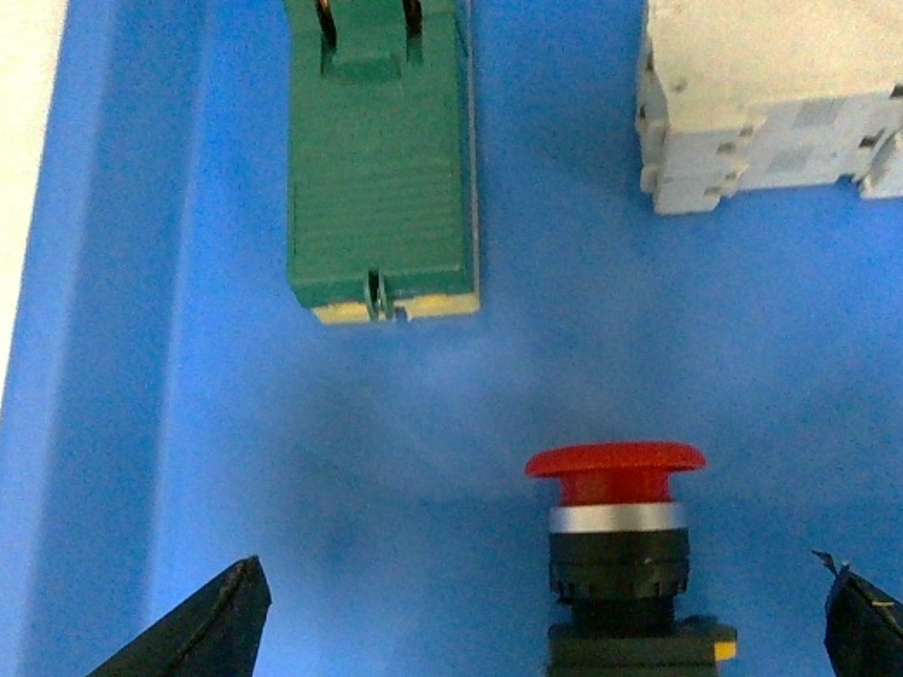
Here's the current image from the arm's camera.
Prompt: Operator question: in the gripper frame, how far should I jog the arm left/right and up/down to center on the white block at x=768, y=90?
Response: Right by 0.053m, up by 0.057m.

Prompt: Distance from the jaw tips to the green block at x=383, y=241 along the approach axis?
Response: 0.079m.

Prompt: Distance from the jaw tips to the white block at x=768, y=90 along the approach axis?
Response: 0.082m.

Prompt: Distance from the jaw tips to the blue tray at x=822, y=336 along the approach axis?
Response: 0.078m.

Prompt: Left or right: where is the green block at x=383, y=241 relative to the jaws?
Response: Left.

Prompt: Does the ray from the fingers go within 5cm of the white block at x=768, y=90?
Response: Nope.

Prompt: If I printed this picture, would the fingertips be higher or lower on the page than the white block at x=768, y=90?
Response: Lower.

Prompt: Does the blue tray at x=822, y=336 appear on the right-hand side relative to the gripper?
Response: Yep.

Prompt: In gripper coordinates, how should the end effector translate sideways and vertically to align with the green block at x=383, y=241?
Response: Left by 0.029m, up by 0.026m.

